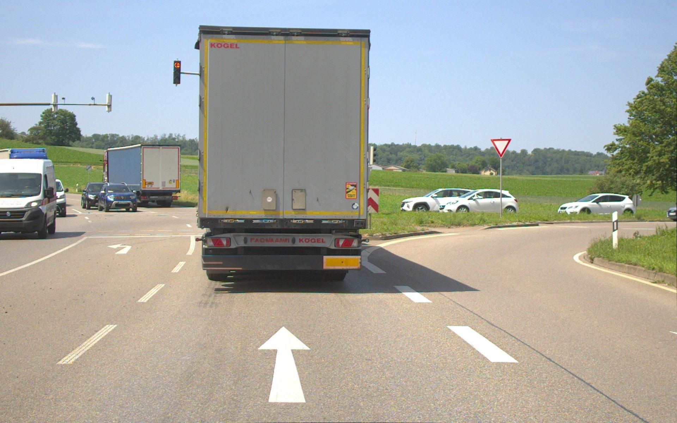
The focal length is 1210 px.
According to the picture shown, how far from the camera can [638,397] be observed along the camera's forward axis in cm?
941

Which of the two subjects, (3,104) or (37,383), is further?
(3,104)

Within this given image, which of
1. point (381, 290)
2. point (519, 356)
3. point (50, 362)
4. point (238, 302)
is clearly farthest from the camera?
point (381, 290)

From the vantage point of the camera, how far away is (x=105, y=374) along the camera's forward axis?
1008 centimetres

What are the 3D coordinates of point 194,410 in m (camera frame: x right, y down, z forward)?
(-1.00, 1.42, 8.49)

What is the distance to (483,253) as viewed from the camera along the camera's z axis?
30.7 metres

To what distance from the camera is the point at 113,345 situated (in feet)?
38.9

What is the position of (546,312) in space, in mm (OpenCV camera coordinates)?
(2744, 1367, 15806)

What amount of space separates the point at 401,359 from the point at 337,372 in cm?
112

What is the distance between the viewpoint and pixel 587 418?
845 centimetres

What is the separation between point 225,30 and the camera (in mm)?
17478

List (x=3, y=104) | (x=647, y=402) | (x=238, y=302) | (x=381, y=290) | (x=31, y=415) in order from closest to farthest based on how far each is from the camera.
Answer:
(x=31, y=415), (x=647, y=402), (x=238, y=302), (x=381, y=290), (x=3, y=104)

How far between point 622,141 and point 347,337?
2585 inches

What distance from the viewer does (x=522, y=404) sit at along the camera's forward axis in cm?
898

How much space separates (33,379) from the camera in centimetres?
971

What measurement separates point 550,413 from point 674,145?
6767cm

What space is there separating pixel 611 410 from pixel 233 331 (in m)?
5.53

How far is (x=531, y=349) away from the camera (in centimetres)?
1202

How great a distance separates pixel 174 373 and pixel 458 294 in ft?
29.5

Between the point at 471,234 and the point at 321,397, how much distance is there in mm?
30717

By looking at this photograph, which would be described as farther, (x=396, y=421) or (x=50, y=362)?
(x=50, y=362)

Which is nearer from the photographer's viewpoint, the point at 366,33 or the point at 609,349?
the point at 609,349

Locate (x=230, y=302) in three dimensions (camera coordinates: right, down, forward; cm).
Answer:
(-147, 132, 1679)
